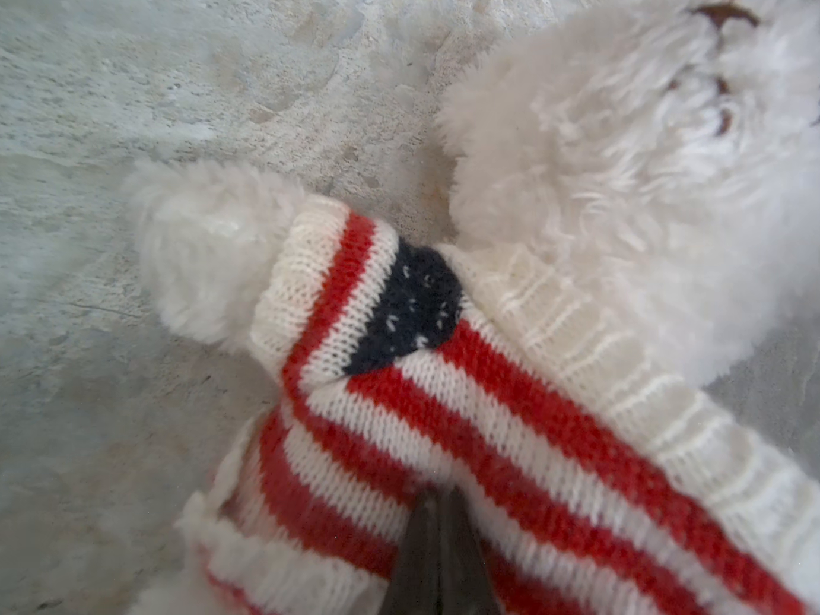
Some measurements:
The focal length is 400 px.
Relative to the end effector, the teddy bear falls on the right.
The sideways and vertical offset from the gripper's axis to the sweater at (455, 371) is 0 cm to the right and 3 cm up.
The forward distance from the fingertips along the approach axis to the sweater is 1 cm.
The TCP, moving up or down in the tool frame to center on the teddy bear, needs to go 6 cm up.
